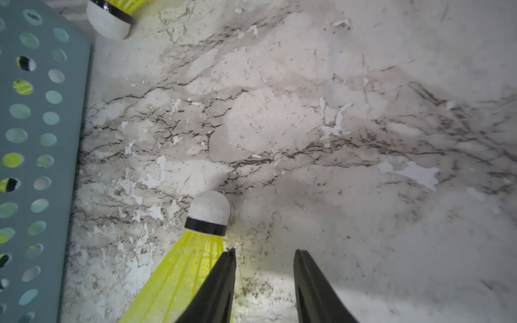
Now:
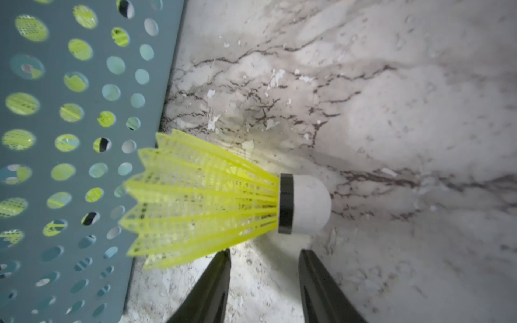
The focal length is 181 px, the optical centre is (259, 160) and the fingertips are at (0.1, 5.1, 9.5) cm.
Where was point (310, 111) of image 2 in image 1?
[202, 125]
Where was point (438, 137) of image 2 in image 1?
[277, 128]
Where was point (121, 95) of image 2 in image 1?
[29, 137]
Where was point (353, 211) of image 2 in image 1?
[241, 188]
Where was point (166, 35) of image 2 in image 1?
[74, 81]
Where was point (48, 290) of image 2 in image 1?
out of view
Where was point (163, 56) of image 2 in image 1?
[73, 99]
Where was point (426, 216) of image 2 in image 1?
[280, 178]
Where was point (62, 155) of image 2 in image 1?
out of view
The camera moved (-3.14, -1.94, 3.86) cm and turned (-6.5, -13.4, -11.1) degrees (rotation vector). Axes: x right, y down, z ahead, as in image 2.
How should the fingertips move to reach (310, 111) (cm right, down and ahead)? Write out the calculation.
Same point in image 1: (202, 125)
Lens distortion: small
Without the rotation = (202, 125) rotated by (6.5, 13.4, 11.1) degrees = (254, 99)
Disparity in x = 254 - 310 = -56 px
Pixels from centre = 254 - 259 = -5 px
Depth = (focal length · move right - pixels from centre · move ahead) / disparity = (181 · (-3.14) - (-5) · 3.86) / (-56) = (-568.34 - (-19.3)) / (-56) = -549.04 / (-56) = 9.8 cm
Right of the camera ≈ 2.8 cm
Down from the camera ≈ -2.5 cm
Offset = (right, down, depth) - fingertips = (2.8, -2.5, 9.8) - (0.1, 5.1, 9.5) = (2.7, -7.6, 0.3) cm
Would closing now pinch that exact spot? no
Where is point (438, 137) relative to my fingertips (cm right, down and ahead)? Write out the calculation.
Same point in image 1: (277, 128)
Lens distortion: small
Without the rotation = (277, 128) rotated by (6.5, 13.4, 11.1) degrees = (331, 113)
Disparity in x = 331 - 438 = -107 px
Pixels from centre = 331 - 259 = 72 px
Depth = (focal length · move right - pixels from centre · move ahead) / disparity = (181 · (-3.14) - 72 · 3.86) / (-107) = (-568.34 - 277.92) / (-107) = -846.26 / (-107) = 7.9 cm
Right of the camera = (x - centre x) · depth / focal length = (438 - 259) · 7.9 / 181 = 7.8 cm
Down from the camera = (y - centre y) · depth / focal length = (137 - 160) · 7.9 / 181 = -1.0 cm
Offset = (right, down, depth) - fingertips = (7.8, -1.0, 7.9) - (0.1, 5.1, 9.5) = (7.7, -6.1, -1.6) cm
Would closing now pinch that exact spot? no
